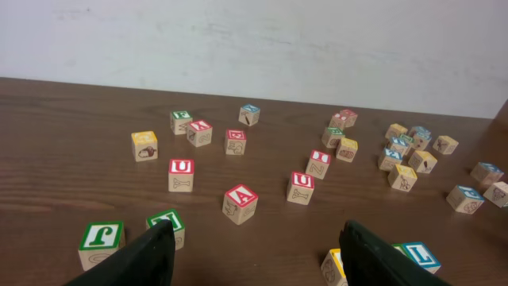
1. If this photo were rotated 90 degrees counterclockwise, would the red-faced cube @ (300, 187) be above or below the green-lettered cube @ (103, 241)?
Above.
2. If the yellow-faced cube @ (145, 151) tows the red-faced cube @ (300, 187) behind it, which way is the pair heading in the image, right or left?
Left.
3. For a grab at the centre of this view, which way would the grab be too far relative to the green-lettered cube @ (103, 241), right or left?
Right.
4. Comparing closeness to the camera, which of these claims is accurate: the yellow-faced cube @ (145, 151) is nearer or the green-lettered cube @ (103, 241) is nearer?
The green-lettered cube is nearer.
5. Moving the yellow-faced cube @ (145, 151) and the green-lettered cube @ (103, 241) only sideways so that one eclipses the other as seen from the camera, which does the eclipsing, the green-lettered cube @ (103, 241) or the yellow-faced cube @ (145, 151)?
The green-lettered cube.
